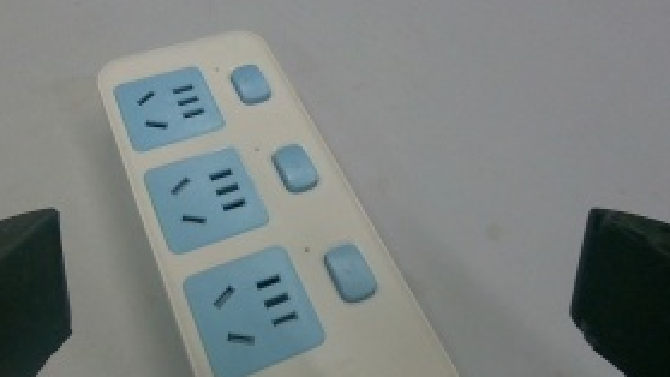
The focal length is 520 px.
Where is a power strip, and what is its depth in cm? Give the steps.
Position in the image: (270, 255)
Edge pixels: (171, 302), (373, 233)
Size in the image = √((373 − 171)² + (302 − 233)²) = 213 px
Real size ≈ 6.7 cm
Depth = focal length × real size / size in the image = 520 × 6.7 / 213 = 16.4 cm
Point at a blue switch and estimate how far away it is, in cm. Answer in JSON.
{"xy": [296, 166], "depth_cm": 18.0}
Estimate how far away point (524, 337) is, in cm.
18.6
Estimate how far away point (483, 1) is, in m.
0.281
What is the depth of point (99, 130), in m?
0.221
